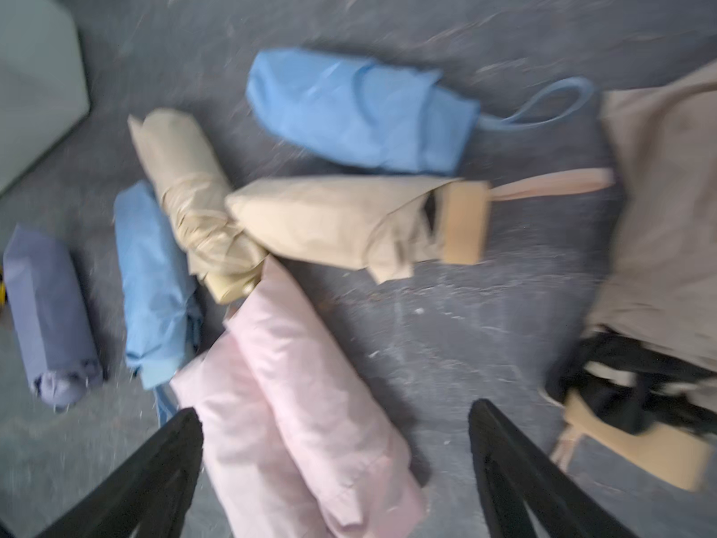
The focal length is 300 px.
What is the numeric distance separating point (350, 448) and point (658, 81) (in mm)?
295

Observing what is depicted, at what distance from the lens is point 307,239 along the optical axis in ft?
0.747

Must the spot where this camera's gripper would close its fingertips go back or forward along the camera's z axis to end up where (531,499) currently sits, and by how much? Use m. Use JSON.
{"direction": "back", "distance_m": 0.029}

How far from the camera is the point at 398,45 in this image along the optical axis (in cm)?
26.0

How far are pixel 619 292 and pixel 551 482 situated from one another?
14.1cm

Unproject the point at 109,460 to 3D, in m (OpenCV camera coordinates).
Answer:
(-0.274, 0.196, 0.309)

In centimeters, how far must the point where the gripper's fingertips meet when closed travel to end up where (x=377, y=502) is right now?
12.7

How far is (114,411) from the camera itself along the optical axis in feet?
1.027

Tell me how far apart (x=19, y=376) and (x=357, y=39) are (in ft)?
1.875

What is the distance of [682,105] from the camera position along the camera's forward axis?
0.558 feet

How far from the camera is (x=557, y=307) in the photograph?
0.701ft

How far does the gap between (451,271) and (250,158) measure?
215 millimetres

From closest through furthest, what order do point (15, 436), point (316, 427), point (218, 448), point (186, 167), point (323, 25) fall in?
1. point (316, 427)
2. point (218, 448)
3. point (186, 167)
4. point (323, 25)
5. point (15, 436)

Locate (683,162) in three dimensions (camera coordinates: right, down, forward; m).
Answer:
(0.157, -0.049, 0.163)

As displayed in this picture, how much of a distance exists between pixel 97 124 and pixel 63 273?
0.191 m

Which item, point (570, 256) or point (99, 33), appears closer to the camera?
point (570, 256)

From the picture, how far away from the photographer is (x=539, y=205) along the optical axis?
221mm

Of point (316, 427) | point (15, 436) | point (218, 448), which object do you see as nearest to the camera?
point (316, 427)

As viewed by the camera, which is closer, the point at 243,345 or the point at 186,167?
the point at 243,345

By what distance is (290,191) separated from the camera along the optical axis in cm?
21.9

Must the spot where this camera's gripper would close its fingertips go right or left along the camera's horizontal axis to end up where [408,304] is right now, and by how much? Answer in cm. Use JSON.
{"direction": "right", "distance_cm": 4.6}

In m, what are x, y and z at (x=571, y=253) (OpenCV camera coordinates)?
(0.138, -0.010, 0.214)

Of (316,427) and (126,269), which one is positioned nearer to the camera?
(316,427)

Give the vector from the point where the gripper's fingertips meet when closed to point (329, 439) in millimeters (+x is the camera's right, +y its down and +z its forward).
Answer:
(-11, 54, 99)

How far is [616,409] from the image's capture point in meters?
0.163

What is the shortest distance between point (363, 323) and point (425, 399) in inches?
2.70

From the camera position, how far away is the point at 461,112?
0.685ft
